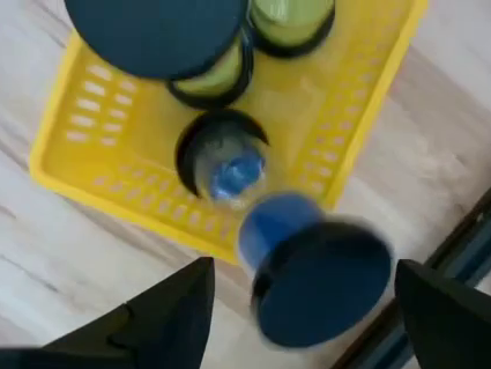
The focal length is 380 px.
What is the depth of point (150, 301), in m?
0.076
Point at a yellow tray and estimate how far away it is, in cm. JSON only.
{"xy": [127, 103], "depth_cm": 18.3}
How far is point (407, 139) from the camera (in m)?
0.203
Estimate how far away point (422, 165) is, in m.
0.205
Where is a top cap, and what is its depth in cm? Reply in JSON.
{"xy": [161, 38], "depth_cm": 9.6}
